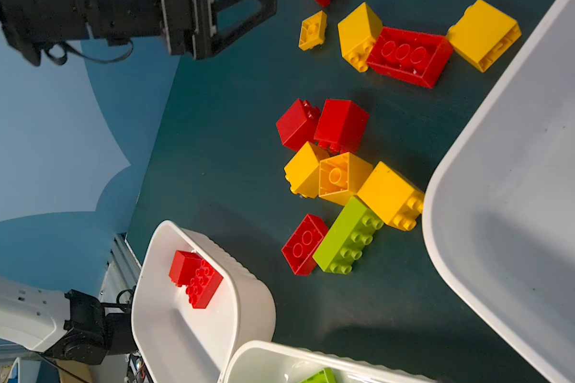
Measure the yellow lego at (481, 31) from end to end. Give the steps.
True size ≈ 4.0 cm
Edge pixels: (464, 14), (503, 53)
Size in the image = √((503 - 464)² + (53 - 14)²) = 55 px
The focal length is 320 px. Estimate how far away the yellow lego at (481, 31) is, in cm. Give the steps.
Depth = focal length × true size / size in the image = 320 × 4.0 / 55 = 23.3 cm
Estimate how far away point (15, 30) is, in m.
0.23
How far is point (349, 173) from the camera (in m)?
0.27
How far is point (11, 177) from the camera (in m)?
0.64
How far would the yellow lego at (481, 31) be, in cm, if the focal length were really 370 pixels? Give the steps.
Depth = focal length × true size / size in the image = 370 × 4.0 / 55 = 26.9 cm
